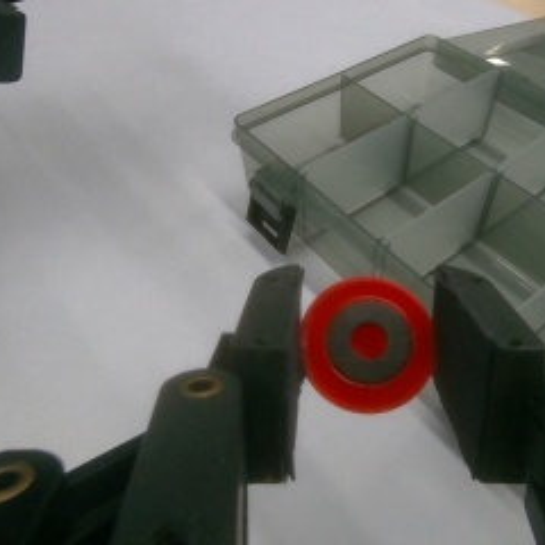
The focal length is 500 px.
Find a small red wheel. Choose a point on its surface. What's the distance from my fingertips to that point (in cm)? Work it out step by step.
Where the fingertips would meet: pixel (363, 301), depth ≈ 11.2 cm
Small red wheel: pixel (366, 325), depth ≈ 9.1 cm
Ahead = object depth − fingertip depth = 9.1 − 11.2 = -2.1 cm
Right of the fingertips ≈ -0.1 cm
Down from the fingertips ≈ 0.3 cm
Straight-line distance = √(ahead² + right² + down²) = √((-2.1)² + (-0.1)² + 0.3²) = 2.1 cm
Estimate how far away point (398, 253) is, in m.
0.183
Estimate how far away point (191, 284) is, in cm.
21.5
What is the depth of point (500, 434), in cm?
6.8
